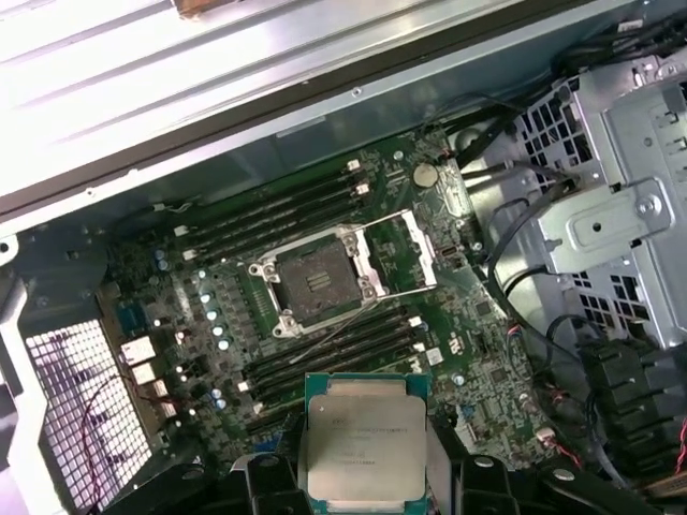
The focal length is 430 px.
How wide is the square black cpu socket, so I know how far to open the claw? Roughly is fine. Say it as you would aloud.
=> Six centimetres.
Need depth of the motherboard from the camera. Roughly is fine. Say it as you would aloud.
=> Thirty-six centimetres.
